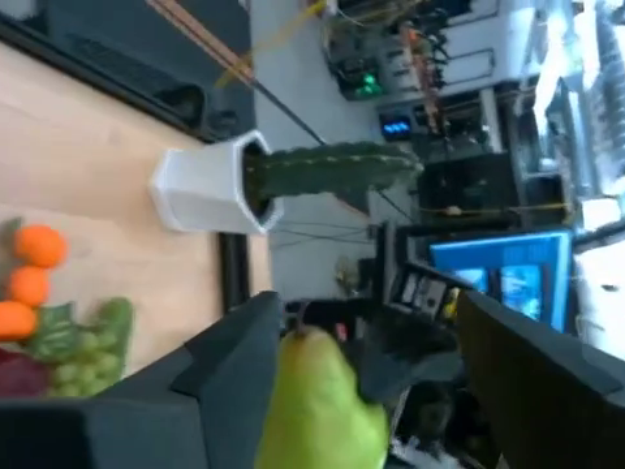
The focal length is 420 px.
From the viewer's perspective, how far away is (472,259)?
1316 millimetres

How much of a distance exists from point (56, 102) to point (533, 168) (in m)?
5.435

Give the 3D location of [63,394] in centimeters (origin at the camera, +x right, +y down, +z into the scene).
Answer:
(-22.3, 14.3, 38.0)

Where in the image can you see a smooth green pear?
(315, 404)

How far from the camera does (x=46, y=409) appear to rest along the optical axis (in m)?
0.036

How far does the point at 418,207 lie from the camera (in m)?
5.634

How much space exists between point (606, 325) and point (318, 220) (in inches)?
124.52

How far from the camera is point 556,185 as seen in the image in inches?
189.08

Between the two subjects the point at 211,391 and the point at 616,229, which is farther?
the point at 616,229

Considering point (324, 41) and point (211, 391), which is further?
point (324, 41)

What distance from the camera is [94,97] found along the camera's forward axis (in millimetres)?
511

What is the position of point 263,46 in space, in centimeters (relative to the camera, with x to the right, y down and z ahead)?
(-34.3, -133.0, 299.2)

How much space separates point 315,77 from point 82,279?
3.830 m

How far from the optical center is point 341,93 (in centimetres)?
475.9

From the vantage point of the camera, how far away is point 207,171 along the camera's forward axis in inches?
21.70

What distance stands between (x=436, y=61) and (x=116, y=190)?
17.224ft

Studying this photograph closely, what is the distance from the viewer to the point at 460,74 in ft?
17.060
